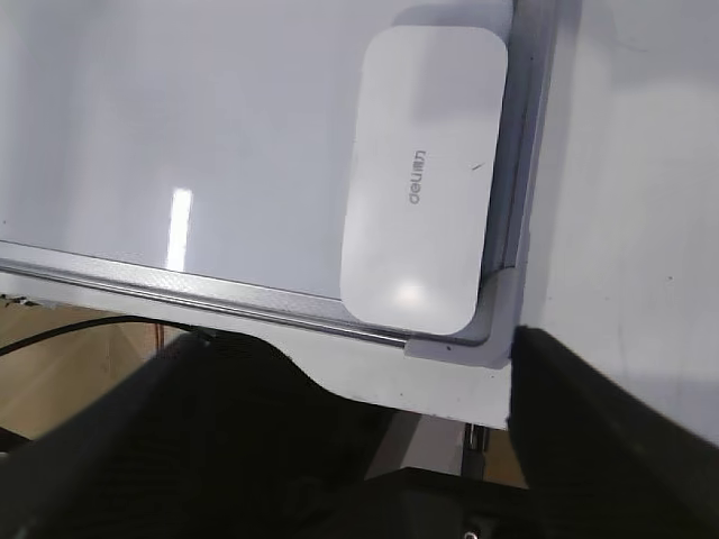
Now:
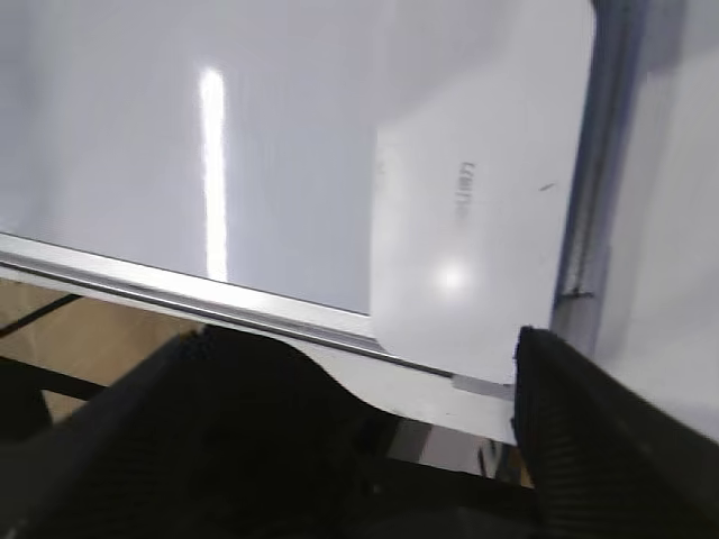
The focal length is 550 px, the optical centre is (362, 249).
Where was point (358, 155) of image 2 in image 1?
[333, 164]
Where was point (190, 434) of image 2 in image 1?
on the gripper
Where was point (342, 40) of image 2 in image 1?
[324, 78]
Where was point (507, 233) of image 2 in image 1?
[448, 203]
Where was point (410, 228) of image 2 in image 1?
[375, 203]
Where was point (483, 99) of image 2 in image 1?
[430, 105]
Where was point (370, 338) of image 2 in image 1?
[338, 320]
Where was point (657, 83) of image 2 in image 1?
[554, 113]
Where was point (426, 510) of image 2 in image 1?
[380, 502]
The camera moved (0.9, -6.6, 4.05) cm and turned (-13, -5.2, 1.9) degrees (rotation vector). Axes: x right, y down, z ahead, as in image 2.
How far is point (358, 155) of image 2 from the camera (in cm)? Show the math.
In image 1: (333, 164)
Lens distortion: small
With the camera's turn undone = (333, 164) rotated by (13, 5.2, -1.9) degrees = (378, 30)
Disparity in y = 30 - 155 = -125 px
Pixels from centre = 30 - 249 = -219 px
Depth = (focal length * move down - pixels from centre * move ahead) / disparity = (550 * (-6.6) - (-219) * 4.05) / (-125) = (-3630 - (-886.95)) / (-125) = -2743.05 / (-125) = 21.9 cm
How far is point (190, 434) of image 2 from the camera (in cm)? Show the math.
In image 1: it moves with the camera, so can't triangulate
Depth ≈ 10.9 cm
